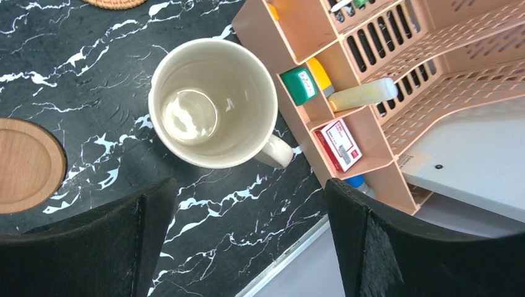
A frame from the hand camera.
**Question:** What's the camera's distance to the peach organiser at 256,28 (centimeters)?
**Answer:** 28.9 cm

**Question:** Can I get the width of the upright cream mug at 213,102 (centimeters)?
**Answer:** 9.3 cm

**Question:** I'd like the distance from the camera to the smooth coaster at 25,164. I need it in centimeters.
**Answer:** 25.4 cm

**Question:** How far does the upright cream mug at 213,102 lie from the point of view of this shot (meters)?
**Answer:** 0.314 m

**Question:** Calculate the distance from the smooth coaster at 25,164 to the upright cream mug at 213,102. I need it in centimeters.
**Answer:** 19.3 cm

